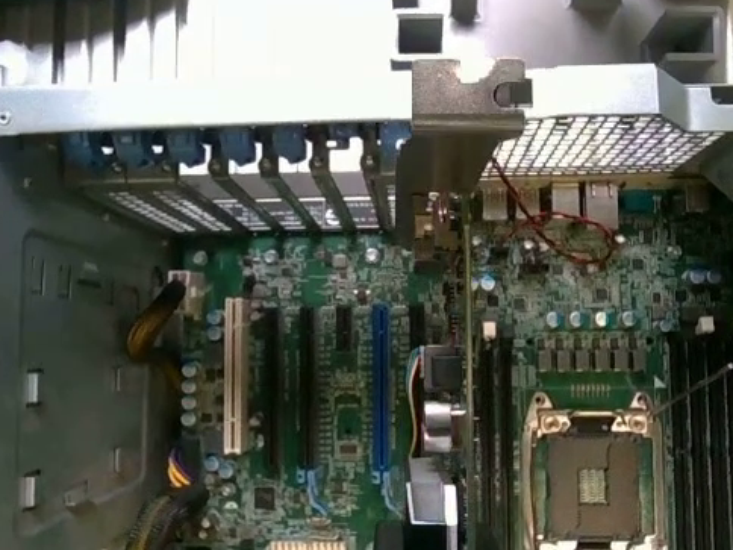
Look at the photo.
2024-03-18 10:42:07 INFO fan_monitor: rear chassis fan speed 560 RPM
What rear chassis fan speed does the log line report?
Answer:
560 RPM
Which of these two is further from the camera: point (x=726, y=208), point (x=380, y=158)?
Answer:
Farther: point (x=726, y=208)
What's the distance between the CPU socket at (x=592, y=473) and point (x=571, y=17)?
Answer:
272 millimeters
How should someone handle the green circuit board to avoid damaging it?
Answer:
Discharge any static first and avoid touching its contacts or components.
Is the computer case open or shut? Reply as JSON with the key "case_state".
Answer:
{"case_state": "open"}
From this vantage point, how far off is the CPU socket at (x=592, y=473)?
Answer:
That's 316 millimeters.
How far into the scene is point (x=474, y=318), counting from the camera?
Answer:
Looks like 335 millimeters.
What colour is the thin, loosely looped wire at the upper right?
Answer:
Red
